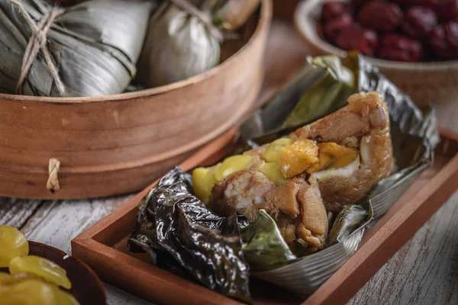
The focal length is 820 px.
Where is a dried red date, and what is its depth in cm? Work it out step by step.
Pixel: (399, 49)
Edges: (379, 46), (422, 52)
Size in the image = sqrt((422 - 379)^2 + (52 - 46)^2) = 43 px
Actual size ≈ 2.8 cm
Depth = focal length * actual size / size in the image = 820 * 2.8 / 43 = 53.4 cm
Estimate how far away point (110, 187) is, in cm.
43.9
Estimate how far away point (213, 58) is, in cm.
48.2
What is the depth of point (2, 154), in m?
0.412
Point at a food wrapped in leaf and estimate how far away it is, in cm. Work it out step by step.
Pixel: (313, 171)
Edges: (182, 265), (407, 98)
Size in the image = sqrt((407 - 182)^2 + (265 - 98)^2) = 280 px
Actual size ≈ 13.5 cm
Depth = focal length * actual size / size in the image = 820 * 13.5 / 280 = 39.5 cm
